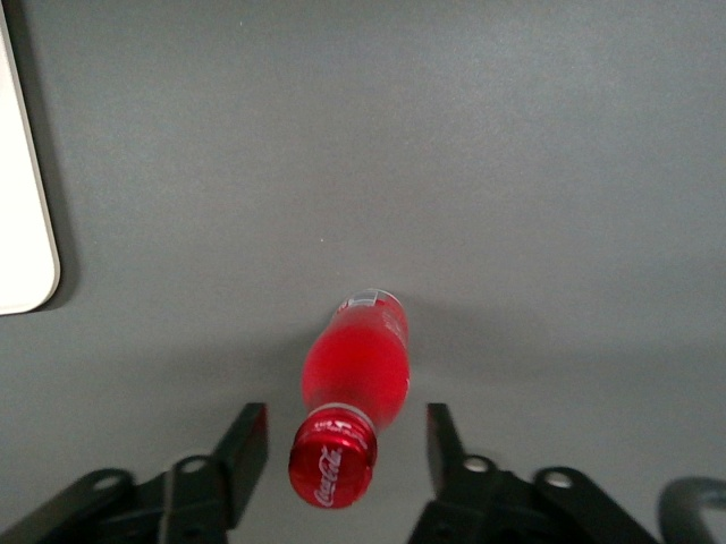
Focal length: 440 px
camera depth of the red cap at 331,456 (meters) ... 0.125
estimated depth of the surface at 174,257 (meters) ... 0.309
straight-line distance the surface at 174,257 to the red cap at 331,456 (meters) ... 0.232
camera-to-surface at 185,190 distance (meters) ... 0.302
distance camera to the surface at 559,127 (meters) ... 0.285
the surface at 59,464 camera range (meters) ... 0.333
the surface at 26,523/the surface at 652,175 farther from lens ... surface at 652,175
